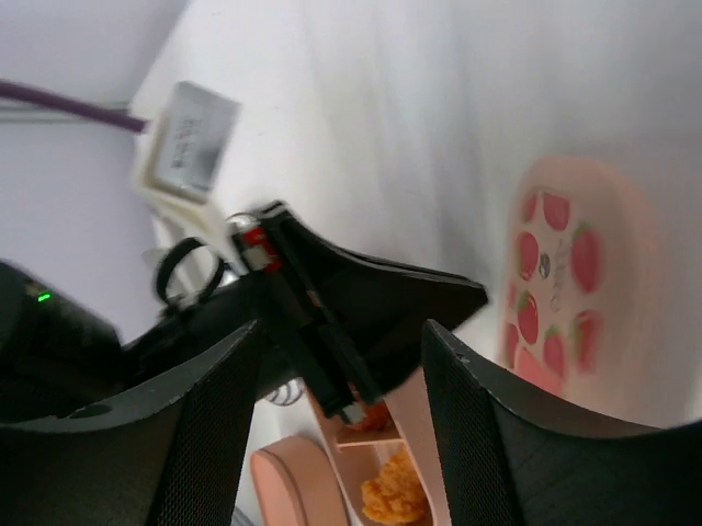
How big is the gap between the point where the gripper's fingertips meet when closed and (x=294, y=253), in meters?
0.044

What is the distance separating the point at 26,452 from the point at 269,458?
0.408 metres

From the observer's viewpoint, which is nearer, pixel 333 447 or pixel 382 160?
pixel 382 160

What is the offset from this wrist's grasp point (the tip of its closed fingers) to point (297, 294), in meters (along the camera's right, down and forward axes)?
(-0.019, -0.009, 0.033)

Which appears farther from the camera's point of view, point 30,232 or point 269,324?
point 30,232

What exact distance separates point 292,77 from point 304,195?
0.309 ft

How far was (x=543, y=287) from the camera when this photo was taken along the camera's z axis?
0.209 meters

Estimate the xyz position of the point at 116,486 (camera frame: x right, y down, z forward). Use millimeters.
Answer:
(-31, 29, 56)

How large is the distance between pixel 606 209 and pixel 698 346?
6.3cm

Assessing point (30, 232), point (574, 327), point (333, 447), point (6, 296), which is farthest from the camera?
point (30, 232)

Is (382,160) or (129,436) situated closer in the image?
(129,436)

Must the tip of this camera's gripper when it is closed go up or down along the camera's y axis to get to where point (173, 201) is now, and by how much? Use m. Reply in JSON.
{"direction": "up", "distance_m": 0.045}

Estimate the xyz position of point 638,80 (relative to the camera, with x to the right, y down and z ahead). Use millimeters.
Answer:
(110, -71, 162)

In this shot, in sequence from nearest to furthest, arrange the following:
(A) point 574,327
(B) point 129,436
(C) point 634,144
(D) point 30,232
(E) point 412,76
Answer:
(B) point 129,436, (C) point 634,144, (A) point 574,327, (E) point 412,76, (D) point 30,232

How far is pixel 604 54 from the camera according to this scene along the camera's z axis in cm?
17.0

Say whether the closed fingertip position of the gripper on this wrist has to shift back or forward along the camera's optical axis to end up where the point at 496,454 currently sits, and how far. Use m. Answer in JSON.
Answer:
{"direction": "back", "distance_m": 0.073}

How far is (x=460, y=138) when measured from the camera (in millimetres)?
231

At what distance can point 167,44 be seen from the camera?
1.791 ft

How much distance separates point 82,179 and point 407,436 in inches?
30.39

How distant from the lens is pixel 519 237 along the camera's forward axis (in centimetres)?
21.4

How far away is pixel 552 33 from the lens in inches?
7.22

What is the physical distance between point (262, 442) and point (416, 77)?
0.482 metres

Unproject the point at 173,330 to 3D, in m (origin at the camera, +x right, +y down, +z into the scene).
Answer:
(-0.077, 0.028, 0.186)

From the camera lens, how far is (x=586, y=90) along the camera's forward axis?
0.177 m

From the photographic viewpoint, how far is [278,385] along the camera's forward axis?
19.9 cm

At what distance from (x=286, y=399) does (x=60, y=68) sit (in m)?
0.555

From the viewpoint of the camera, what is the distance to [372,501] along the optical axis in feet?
0.969
